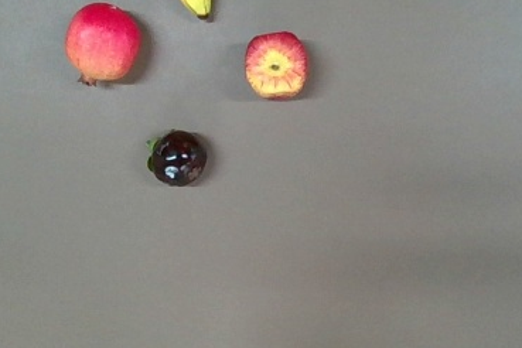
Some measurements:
Input: How wide is the larger pinkish-red fruit located at (x=103, y=33), for grasping purposes? (in cm)
Output: 7.7 centimetres
Input: So how far away from us is the larger pinkish-red fruit located at (x=103, y=33) in this picture? (in cm)
Output: 54.5 centimetres
